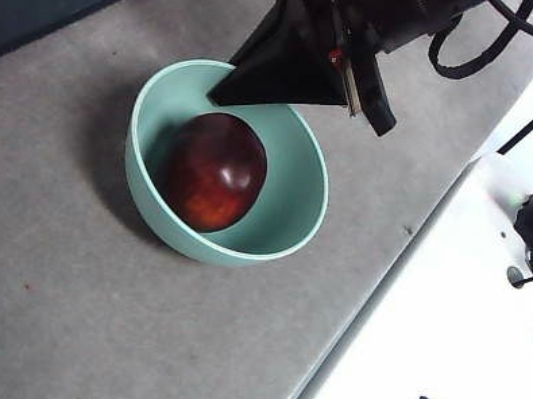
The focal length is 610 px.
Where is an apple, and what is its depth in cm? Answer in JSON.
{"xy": [215, 167], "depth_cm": 31.8}
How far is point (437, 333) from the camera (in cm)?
44.4
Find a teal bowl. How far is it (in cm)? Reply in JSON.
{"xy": [288, 213], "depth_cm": 36.5}
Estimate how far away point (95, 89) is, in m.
0.367
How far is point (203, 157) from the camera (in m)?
0.318
